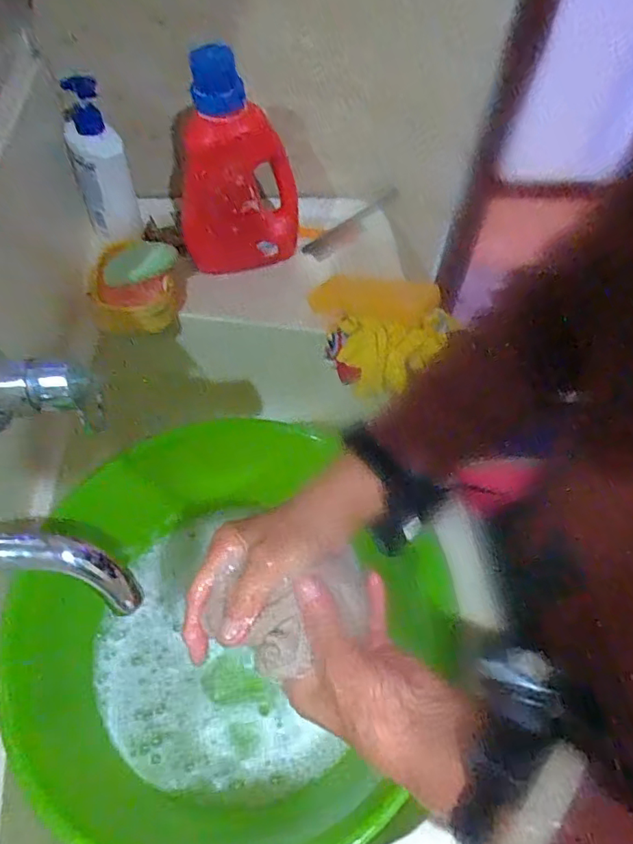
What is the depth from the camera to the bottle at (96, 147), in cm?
64.0
